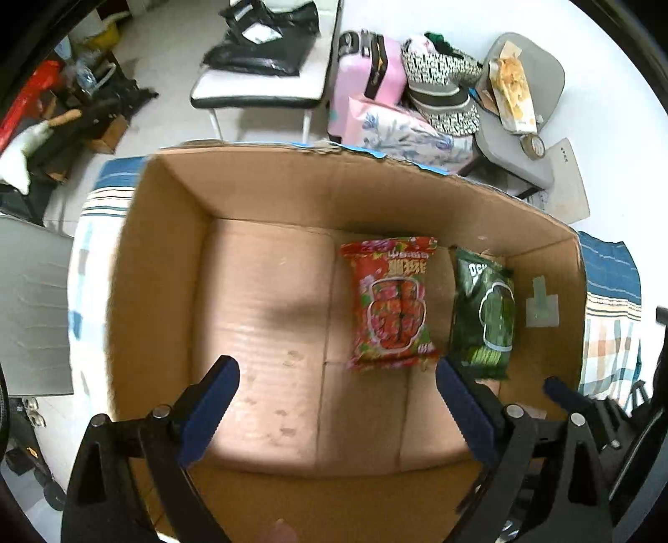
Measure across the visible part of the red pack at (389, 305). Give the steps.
Actual span ≈ 10.1 cm
Edge pixels: (388, 238), (391, 365)
Span in pixels = √((391 - 388)² + (365 - 238)²) = 127 px
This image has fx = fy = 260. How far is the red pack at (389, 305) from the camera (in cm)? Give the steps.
Depth = focal length × actual span / span in pixels = 260 × 10.1 / 127 = 20.7 cm
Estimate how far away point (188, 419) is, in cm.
6.4
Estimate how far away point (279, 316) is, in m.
0.209
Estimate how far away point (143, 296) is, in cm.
12.4
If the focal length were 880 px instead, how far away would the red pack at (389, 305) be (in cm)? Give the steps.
Depth = focal length × actual span / span in pixels = 880 × 10.1 / 127 = 70.0 cm
